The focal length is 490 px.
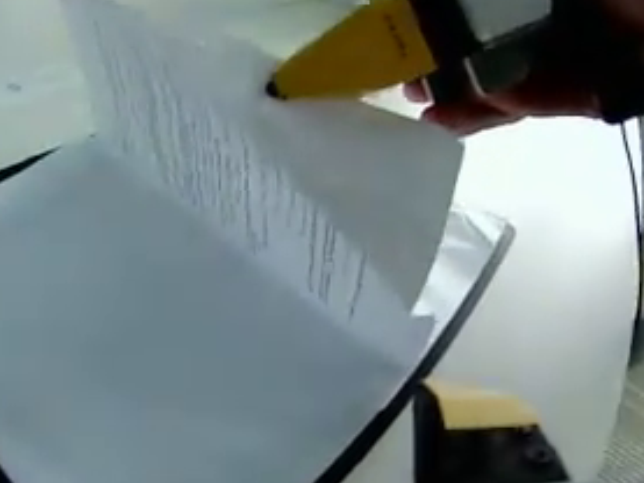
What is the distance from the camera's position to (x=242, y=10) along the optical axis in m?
0.73

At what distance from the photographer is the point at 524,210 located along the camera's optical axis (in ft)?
1.40

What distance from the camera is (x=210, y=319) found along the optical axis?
26.0 cm

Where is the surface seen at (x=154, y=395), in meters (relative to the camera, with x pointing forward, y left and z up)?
(0.219, 0.076, -0.077)

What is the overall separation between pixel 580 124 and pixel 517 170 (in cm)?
26.0

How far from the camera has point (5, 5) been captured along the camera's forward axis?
0.61 meters

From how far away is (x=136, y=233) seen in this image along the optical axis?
0.29 meters

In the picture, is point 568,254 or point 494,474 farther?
point 568,254

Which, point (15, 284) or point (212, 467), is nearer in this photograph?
point (212, 467)

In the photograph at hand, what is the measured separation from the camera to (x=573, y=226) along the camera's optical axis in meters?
0.43

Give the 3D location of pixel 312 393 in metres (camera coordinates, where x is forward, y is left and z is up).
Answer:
(0.240, 0.002, -0.077)

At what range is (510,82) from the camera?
0.526ft

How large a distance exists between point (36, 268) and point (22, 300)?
0.03 m

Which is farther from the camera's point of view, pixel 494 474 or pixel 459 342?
pixel 459 342

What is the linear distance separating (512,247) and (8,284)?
36.3 centimetres

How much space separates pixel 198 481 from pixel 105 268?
0.14 meters

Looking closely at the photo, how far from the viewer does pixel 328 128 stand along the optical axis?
0.15 meters

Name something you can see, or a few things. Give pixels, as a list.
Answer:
- lifted sheet (208, 138)
